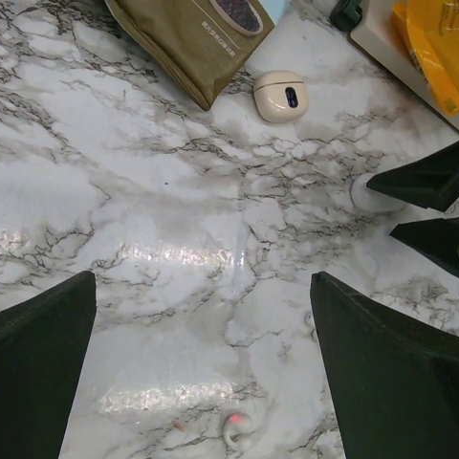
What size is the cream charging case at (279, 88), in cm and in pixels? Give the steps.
Real size ≈ 4.5 cm
Endpoints: (275, 70), (286, 121)
Size in pixels = √((286 - 275)² + (121 - 70)²) = 52 px
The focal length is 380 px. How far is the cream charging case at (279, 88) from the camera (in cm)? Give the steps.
Distance = focal length × real size / size in pixels = 380 × 4.5 / 52 = 32.9 cm
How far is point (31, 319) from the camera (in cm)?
9.6
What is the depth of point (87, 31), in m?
0.275
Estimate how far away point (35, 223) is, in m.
0.242
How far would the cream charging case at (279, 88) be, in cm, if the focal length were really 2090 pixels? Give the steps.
Distance = focal length × real size / size in pixels = 2090 × 4.5 / 52 = 180.9 cm
